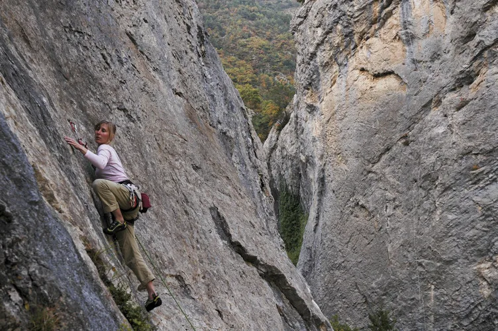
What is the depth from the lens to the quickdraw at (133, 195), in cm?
479.3
